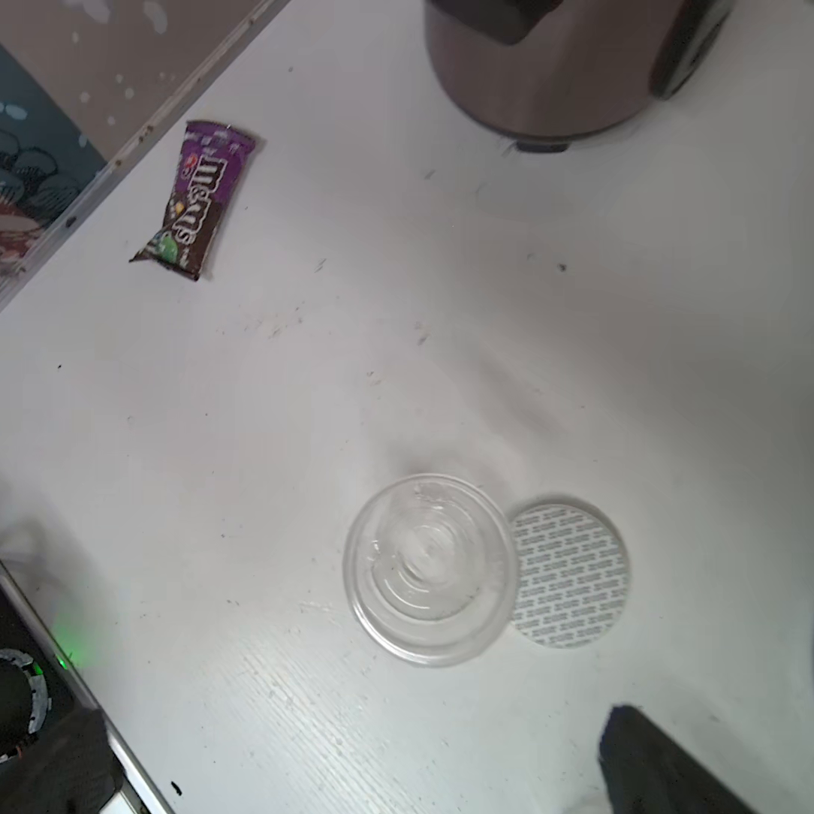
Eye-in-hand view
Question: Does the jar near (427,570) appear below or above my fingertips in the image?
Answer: Above.

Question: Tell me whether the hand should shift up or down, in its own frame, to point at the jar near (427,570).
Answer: Down.

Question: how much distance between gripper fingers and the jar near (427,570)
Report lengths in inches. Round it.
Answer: Roughly 10 inches.

